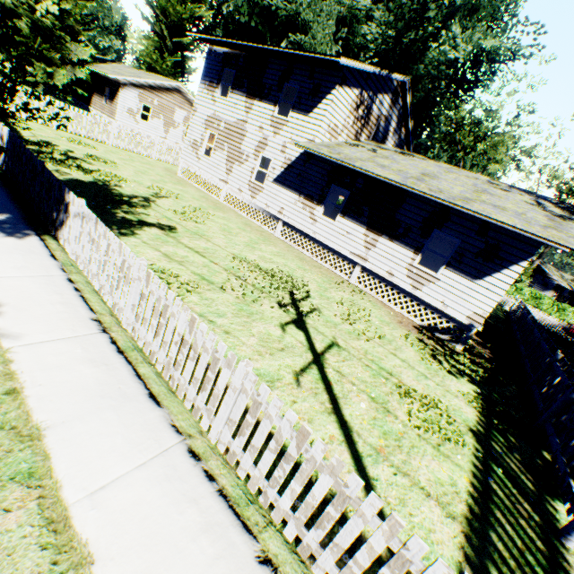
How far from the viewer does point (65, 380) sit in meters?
3.52

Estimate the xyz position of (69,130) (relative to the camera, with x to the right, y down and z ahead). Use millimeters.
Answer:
(-13664, -9833, 18031)

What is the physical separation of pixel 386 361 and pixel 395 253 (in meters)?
5.85

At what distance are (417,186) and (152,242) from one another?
922 centimetres

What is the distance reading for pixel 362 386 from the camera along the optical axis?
20.3ft

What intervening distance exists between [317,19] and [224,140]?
58.0ft

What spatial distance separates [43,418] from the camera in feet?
10.00

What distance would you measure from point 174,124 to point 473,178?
98.8 ft

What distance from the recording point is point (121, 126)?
19.9 metres

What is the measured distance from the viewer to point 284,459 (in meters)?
2.94

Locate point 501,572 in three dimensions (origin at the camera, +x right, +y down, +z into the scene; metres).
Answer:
(2.75, 3.65, 3.67)

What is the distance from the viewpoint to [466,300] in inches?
418

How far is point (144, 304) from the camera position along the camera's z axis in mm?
4387

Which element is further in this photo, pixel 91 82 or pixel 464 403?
pixel 91 82

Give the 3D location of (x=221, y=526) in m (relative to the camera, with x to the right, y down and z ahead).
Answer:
(-0.65, 2.36, 2.83)

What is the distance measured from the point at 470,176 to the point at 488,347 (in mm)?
8094

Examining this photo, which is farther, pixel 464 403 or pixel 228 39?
pixel 228 39

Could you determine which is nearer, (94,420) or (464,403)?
(94,420)

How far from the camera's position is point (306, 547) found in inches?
112

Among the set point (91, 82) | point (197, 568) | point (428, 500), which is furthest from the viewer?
point (91, 82)

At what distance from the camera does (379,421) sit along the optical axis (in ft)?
17.6

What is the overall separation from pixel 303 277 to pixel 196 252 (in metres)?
4.16

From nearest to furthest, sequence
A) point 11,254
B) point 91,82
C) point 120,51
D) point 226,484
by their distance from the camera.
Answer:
1. point 226,484
2. point 11,254
3. point 91,82
4. point 120,51
